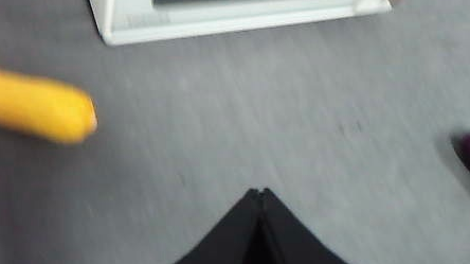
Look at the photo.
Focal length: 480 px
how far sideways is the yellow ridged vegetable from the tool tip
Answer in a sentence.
Laterally, the yellow ridged vegetable lies away from the gripper tips by 7.1 inches left.
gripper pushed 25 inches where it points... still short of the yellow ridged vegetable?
no
